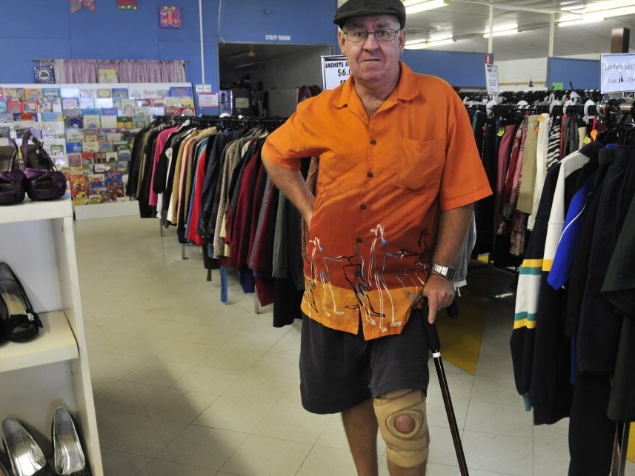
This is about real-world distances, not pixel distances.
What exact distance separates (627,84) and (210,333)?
3.18m

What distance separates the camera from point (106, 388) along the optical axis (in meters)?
3.11

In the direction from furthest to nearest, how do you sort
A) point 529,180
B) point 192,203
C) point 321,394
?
1. point 192,203
2. point 529,180
3. point 321,394

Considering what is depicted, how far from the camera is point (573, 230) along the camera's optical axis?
71.9 inches

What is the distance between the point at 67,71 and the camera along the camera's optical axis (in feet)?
24.6

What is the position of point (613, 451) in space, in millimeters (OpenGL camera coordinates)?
(1000, -721, -1917)

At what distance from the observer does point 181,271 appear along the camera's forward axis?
5.30 metres

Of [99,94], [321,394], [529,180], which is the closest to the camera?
[321,394]

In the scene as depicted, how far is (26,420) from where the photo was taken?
1.87 meters

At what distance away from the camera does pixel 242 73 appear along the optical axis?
1454 centimetres

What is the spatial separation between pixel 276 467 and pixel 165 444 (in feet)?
1.77

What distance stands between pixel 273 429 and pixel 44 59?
21.5 feet

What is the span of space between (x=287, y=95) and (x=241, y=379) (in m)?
7.44

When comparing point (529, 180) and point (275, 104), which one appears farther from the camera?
point (275, 104)

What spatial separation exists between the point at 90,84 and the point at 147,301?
13.5 feet

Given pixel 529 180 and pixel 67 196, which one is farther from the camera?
pixel 529 180

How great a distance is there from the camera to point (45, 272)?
1813mm

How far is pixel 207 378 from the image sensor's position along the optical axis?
3.22m

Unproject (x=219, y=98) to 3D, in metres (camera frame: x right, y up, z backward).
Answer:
(-1.27, 1.82, -7.53)

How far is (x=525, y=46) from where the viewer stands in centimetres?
1581

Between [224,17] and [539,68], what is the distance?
846cm

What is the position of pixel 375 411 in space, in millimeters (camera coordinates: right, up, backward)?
(186, -558, -1850)

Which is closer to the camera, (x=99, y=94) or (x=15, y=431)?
(x=15, y=431)
